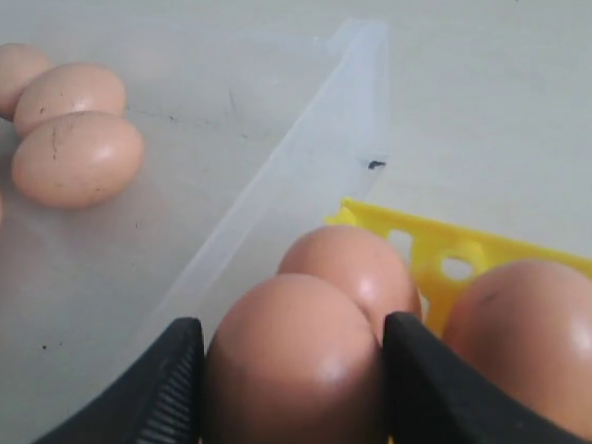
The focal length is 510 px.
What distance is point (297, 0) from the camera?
37.5 centimetres

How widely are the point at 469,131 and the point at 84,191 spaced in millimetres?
188

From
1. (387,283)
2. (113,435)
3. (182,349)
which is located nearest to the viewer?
(113,435)

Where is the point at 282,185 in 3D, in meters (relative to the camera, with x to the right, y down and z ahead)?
(-0.004, -0.012, 0.170)

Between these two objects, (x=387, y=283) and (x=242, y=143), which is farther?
(x=242, y=143)

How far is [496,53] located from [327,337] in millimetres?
267

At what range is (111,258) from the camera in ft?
0.759

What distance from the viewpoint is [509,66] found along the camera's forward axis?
297mm

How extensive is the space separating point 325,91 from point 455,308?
0.089 metres

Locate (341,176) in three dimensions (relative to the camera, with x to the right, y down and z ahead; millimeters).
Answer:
(20, -20, 227)

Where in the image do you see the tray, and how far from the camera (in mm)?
[454,253], 173 mm

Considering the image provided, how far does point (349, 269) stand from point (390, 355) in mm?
28

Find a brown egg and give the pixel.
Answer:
(296, 398)

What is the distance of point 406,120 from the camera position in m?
0.276

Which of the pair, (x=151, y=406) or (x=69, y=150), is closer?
(x=151, y=406)

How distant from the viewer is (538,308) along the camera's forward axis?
0.394ft

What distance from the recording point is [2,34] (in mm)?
298

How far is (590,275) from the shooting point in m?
0.158

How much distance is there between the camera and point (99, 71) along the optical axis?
10.17 inches
